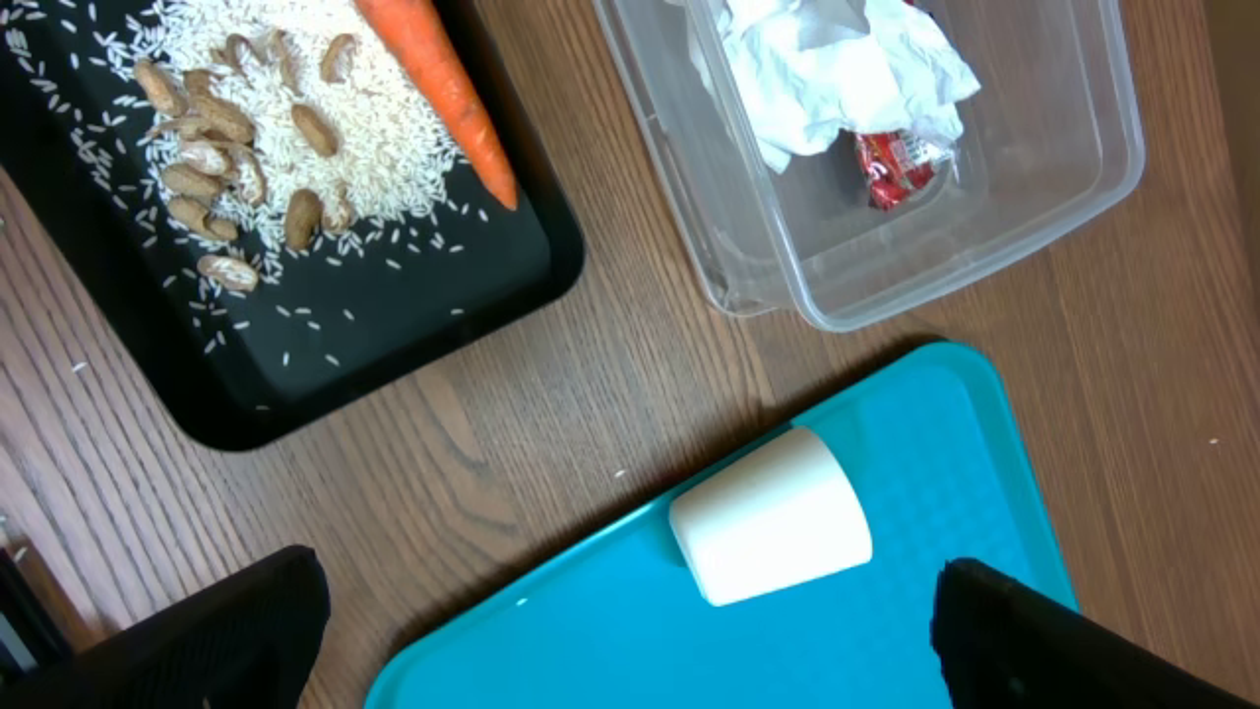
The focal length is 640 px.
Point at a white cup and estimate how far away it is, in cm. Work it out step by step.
Position in the image: (774, 516)
Opposite edges: (685, 560), (850, 486)
Apparent size = √((850 - 685)² + (560 - 486)²) = 181 px
Real size ≈ 9.2 cm
Distance = focal length · real size / apparent size = 640 · 9.2 / 181 = 32.5 cm
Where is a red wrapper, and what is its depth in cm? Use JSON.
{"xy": [902, 162], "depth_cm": 34.1}
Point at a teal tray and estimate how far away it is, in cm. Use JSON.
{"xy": [571, 631], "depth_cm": 35.6}
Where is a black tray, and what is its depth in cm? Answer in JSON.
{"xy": [394, 337], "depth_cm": 31.4}
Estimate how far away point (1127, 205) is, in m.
0.424
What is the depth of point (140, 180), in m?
0.276
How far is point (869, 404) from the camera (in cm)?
38.7
